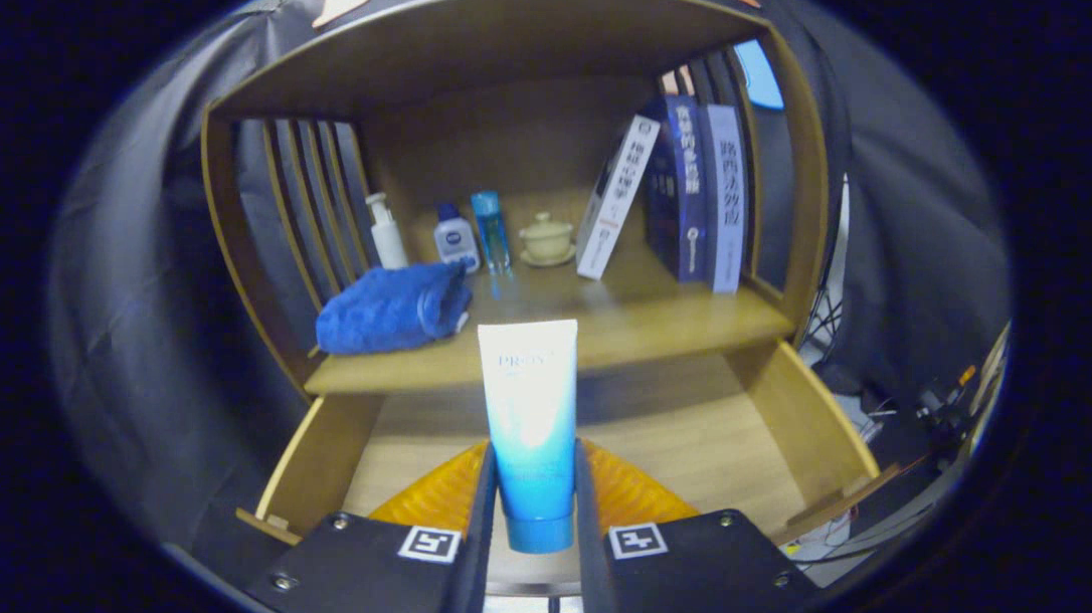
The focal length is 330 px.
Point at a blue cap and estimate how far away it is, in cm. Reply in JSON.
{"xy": [536, 536], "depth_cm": 10.4}
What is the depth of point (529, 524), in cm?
10.7
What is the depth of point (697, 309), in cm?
32.9
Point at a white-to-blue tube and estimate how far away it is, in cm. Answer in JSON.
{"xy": [527, 350], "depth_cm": 11.1}
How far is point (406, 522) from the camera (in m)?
0.071
